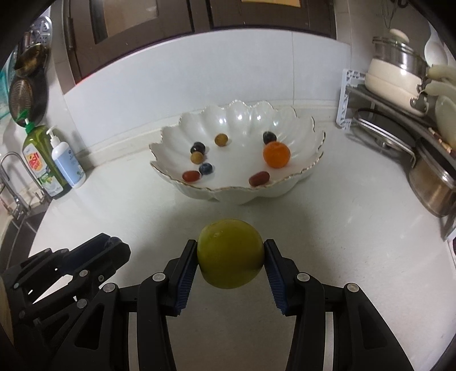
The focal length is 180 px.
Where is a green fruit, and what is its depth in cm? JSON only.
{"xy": [230, 251], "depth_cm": 9.8}
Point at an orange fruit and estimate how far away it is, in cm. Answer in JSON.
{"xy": [276, 153], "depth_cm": 26.5}
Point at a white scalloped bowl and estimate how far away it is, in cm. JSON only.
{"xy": [235, 163], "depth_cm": 30.7}
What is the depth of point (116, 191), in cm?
31.1
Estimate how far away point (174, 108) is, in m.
0.364
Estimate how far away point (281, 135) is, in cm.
32.4
